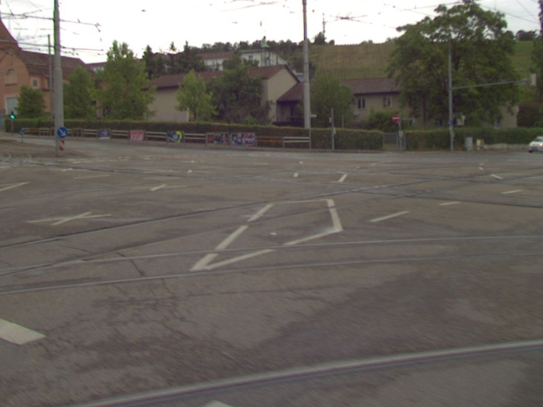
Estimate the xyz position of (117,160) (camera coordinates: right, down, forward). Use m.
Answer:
(-3.74, -1.00, 13.90)

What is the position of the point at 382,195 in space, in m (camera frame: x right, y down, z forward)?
(1.69, -0.13, 9.16)

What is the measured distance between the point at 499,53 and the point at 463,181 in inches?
2167

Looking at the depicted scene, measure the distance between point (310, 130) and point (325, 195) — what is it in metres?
39.4

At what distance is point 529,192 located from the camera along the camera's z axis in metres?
10.2

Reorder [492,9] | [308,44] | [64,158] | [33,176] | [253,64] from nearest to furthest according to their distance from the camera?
[33,176] < [64,158] < [308,44] < [492,9] < [253,64]

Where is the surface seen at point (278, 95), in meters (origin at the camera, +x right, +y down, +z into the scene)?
(0.84, -13.07, 72.31)

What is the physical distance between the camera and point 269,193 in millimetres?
8941

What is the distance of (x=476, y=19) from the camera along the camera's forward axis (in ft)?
215

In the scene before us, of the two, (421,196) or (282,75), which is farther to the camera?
(282,75)

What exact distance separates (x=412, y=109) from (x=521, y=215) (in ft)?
213

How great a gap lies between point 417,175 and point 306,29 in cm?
3699

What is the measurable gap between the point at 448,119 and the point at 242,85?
24026mm

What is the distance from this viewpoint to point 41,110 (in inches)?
2708

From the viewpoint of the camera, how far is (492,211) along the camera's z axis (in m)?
7.92

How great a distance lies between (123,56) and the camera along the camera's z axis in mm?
59619

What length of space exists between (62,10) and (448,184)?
24791 millimetres

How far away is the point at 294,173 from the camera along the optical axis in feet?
42.2

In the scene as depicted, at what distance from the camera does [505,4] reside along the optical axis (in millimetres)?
61287

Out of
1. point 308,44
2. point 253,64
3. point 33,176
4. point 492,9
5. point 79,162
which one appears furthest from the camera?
point 253,64

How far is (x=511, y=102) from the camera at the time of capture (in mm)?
63705

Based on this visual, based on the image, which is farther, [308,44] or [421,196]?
[308,44]

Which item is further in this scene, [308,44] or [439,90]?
[439,90]
